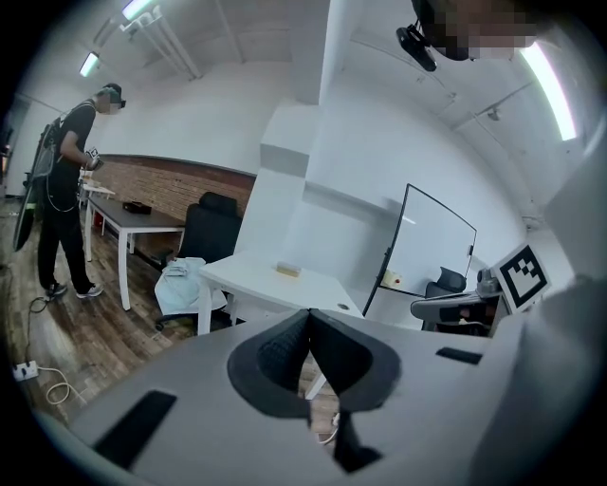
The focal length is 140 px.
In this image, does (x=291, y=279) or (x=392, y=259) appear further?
(x=392, y=259)

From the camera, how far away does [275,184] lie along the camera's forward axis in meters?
1.122

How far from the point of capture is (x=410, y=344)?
0.053m

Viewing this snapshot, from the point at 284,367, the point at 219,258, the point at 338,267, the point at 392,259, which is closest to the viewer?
the point at 284,367

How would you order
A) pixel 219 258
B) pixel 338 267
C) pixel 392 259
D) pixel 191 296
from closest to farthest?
pixel 191 296, pixel 392 259, pixel 219 258, pixel 338 267

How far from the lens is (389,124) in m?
1.096

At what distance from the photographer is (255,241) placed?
115.3cm

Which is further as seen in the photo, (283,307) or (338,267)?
(338,267)

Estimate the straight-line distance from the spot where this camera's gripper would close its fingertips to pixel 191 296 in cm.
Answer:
102.9

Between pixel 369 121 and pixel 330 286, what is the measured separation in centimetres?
156.6

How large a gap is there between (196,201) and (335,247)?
156.4 cm

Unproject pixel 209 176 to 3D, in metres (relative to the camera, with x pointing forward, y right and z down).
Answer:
(1.309, -1.042, -0.716)

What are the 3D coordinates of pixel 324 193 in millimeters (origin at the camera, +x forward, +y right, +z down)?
(1299, 188, -457)

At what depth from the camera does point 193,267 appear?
905mm

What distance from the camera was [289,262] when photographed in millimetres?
1343

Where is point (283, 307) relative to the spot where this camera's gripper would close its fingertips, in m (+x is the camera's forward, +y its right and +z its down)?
(0.470, -0.102, 0.229)

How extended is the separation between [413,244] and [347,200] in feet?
2.308

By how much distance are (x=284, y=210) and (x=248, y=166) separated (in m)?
0.555

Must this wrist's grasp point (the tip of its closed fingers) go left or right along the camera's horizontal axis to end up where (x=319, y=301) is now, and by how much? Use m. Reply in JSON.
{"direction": "right", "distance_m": 0.061}

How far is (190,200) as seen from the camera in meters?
1.334

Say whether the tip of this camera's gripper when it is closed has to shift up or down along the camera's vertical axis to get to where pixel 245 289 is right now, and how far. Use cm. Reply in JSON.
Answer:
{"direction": "down", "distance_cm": 14.7}

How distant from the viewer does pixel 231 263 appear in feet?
2.468

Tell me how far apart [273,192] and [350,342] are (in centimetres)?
119.0

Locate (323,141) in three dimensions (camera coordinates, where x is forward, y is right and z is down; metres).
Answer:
(1.111, 0.169, -0.884)

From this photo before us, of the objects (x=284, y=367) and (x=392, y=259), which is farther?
(x=392, y=259)

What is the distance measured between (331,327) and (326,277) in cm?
109.3

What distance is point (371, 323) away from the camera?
0.262 feet
